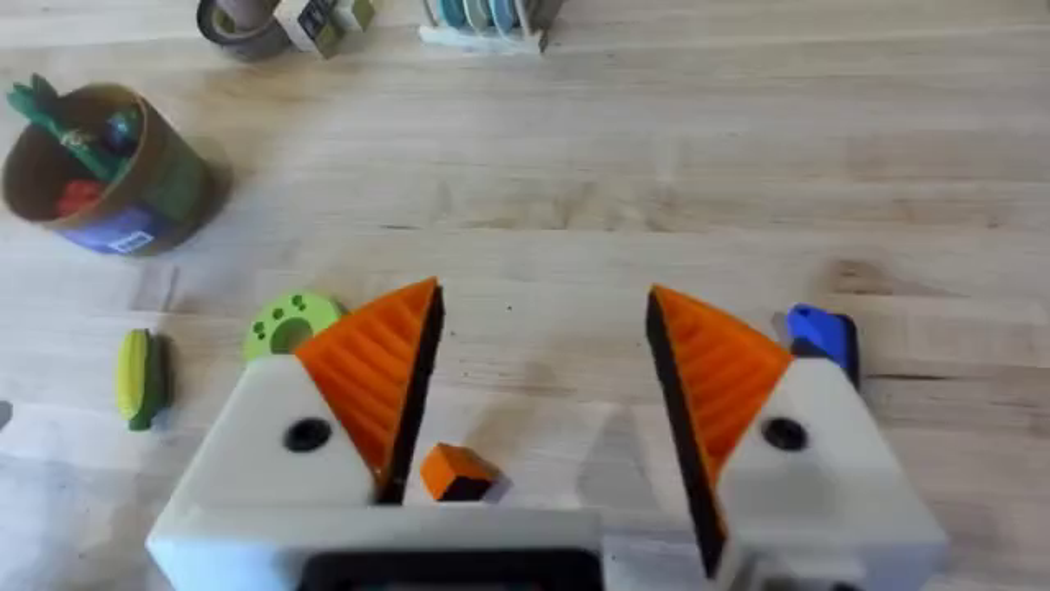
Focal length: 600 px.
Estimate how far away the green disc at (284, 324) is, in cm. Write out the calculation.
Physical span ~ 8.3 cm
Edge pixels: (243, 353), (324, 297)
Span in pixels = sqrt((324 - 243)**2 + (353 - 297)**2) = 98 px
Depth = focal length * physical span / span in pixels = 600 * 8.3 / 98 = 50.8 cm
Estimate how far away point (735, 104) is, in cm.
50.2
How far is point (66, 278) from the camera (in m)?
0.584
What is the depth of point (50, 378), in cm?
54.6
